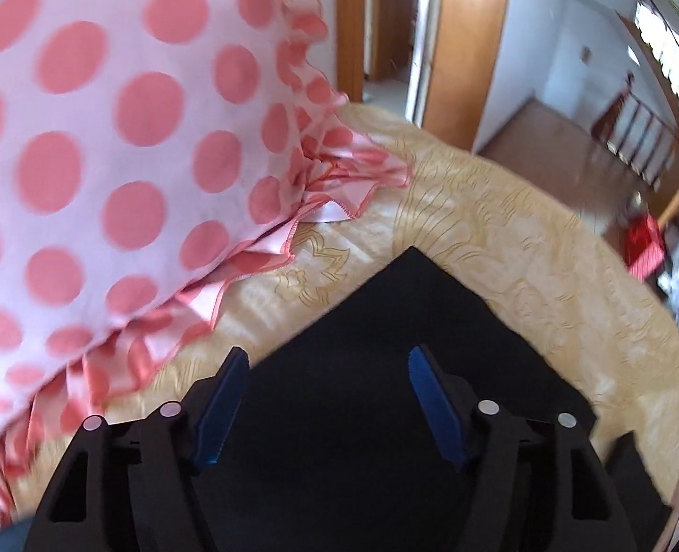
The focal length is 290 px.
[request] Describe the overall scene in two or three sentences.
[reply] A gripper with two fingers reaches over a black cloth lying on a pale yellow, patterned bed-like surface. A ruffled, spotted fabric item fills the upper left. Beyond the surface there is a brown floor, a wooden door frame and a dark railing.
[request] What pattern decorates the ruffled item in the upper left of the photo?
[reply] Pink polka dots
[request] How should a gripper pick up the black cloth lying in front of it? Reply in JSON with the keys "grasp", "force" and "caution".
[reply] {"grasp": "pinch a fold or a free corner of the fabric", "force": "light but firm", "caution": "lift slowly and avoid catching the bedding underneath"}
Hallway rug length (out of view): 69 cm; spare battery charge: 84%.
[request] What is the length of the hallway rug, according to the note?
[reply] 69 cm
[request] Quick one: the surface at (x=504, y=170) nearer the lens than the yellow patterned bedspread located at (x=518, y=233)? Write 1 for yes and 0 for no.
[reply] 0
